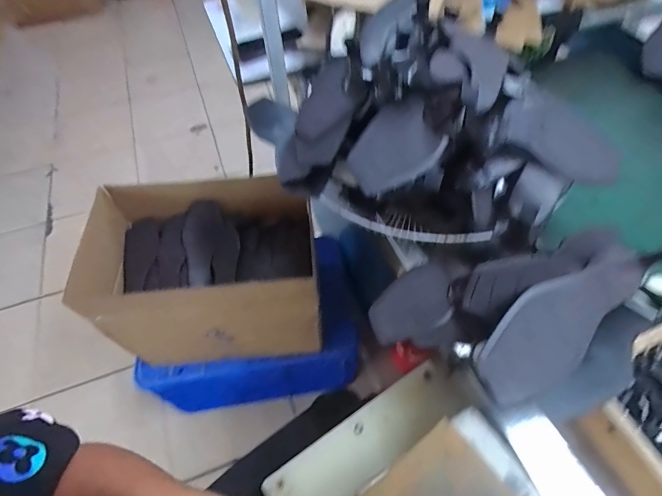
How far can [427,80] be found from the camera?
411mm

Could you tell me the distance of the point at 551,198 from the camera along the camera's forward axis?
1.391ft

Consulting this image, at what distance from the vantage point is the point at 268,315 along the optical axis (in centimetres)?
74.1

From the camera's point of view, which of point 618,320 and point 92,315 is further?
point 92,315

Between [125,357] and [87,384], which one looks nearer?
[87,384]

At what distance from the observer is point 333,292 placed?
113.3 cm

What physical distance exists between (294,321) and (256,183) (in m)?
0.320

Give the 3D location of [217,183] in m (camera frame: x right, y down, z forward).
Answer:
(-0.250, -0.143, 0.804)

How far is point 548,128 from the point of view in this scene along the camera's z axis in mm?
995

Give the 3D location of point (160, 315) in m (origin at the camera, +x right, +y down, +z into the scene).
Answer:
(-0.335, 0.134, 0.718)

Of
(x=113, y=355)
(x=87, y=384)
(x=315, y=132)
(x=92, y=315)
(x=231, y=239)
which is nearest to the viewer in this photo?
(x=315, y=132)

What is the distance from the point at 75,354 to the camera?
1.473m

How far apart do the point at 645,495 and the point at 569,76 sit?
37.58 inches

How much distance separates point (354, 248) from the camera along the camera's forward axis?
1133mm

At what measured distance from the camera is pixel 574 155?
0.994 meters

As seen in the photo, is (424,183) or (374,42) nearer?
(424,183)

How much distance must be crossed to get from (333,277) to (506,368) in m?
0.747

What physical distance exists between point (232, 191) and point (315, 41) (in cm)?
36.3

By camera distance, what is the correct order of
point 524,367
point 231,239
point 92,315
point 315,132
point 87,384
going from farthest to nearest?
point 87,384 > point 231,239 > point 92,315 > point 315,132 > point 524,367

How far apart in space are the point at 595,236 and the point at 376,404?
1.165 ft

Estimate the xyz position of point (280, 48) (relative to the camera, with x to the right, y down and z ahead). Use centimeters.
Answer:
(-9.8, -39.3, 71.8)

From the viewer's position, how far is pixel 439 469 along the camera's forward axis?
35.0cm

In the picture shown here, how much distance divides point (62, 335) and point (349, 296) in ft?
3.839
